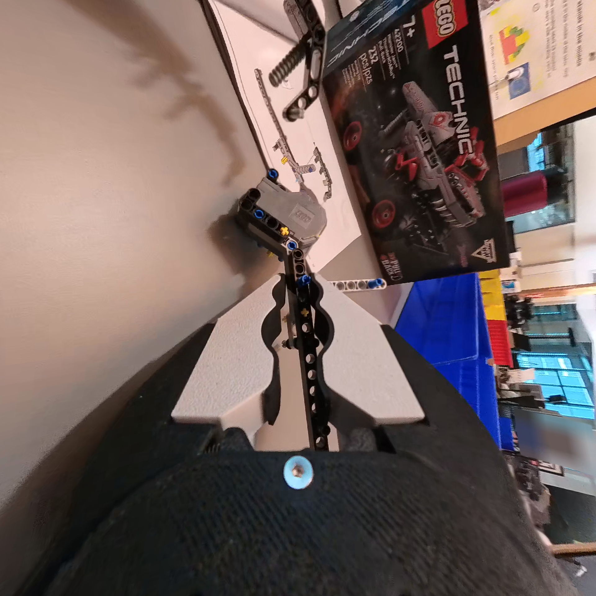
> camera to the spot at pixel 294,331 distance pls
roughly 0.143 m
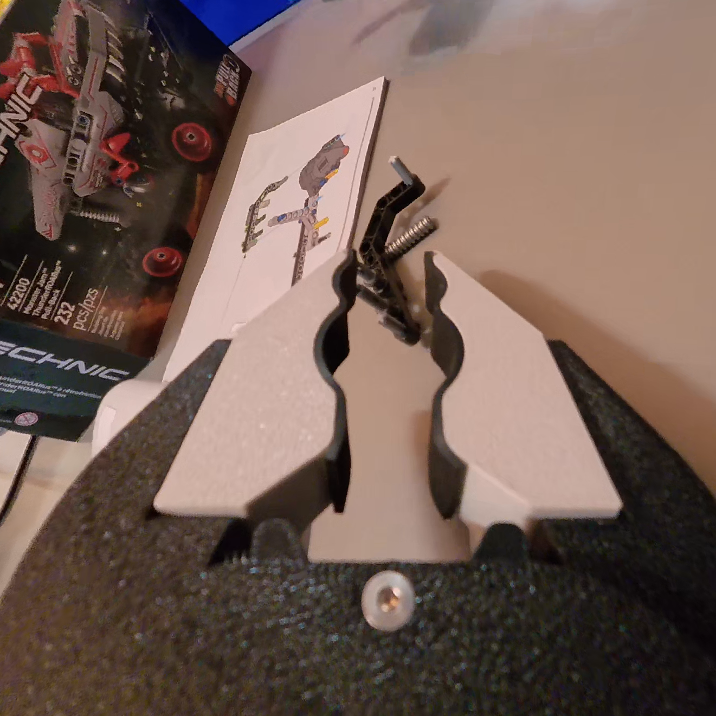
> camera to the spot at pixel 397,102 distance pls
roughly 0.228 m
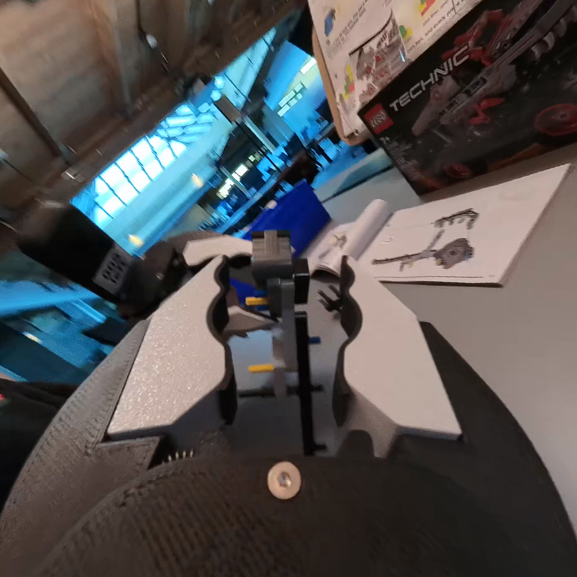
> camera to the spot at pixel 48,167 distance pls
roughly 4.330 m
